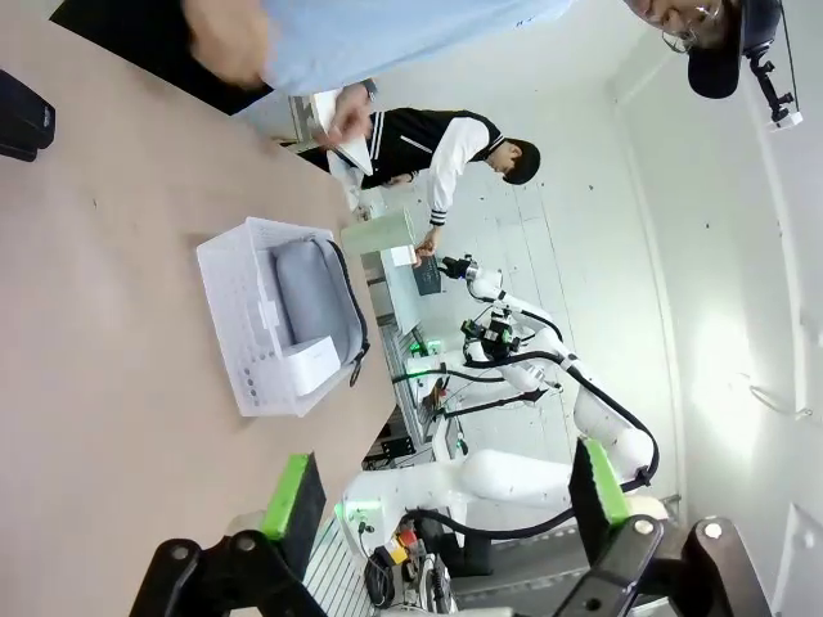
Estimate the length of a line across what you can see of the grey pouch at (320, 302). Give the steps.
Physical span: about 18.4 cm
Edge pixels: (299, 240), (341, 363)
Span in the image = sqrt((341 - 299)^2 + (363 - 240)^2) = 130 px
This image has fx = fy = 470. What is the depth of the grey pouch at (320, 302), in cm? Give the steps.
Distance from the camera = focal length * physical span / span in the image = 470 * 18.4 / 130 = 66.5 cm
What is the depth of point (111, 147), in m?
0.344
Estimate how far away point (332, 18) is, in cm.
50.4
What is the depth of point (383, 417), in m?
1.040
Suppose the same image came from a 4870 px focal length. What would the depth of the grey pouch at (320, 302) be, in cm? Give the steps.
Distance from the camera = focal length * physical span / span in the image = 4870 * 18.4 / 130 = 689.3 cm
